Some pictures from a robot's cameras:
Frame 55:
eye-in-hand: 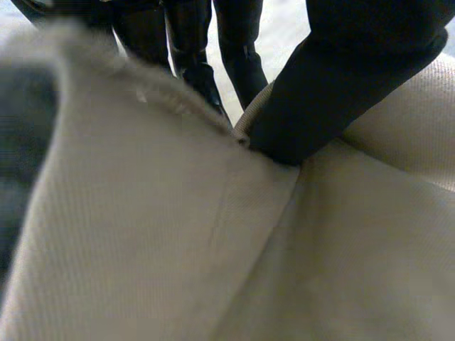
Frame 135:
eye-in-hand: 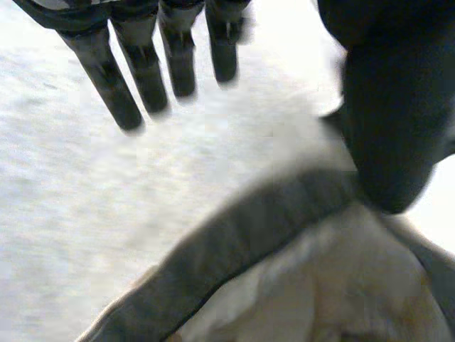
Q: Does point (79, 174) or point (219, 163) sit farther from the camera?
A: point (219, 163)
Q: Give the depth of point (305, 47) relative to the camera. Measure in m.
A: around 1.553 m
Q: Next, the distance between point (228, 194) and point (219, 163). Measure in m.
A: around 0.114 m
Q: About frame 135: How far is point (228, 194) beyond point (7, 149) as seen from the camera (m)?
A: around 0.365 m
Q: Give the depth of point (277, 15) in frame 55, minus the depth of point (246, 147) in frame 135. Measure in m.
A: -0.388 m
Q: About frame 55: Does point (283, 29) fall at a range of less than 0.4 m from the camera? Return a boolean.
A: false
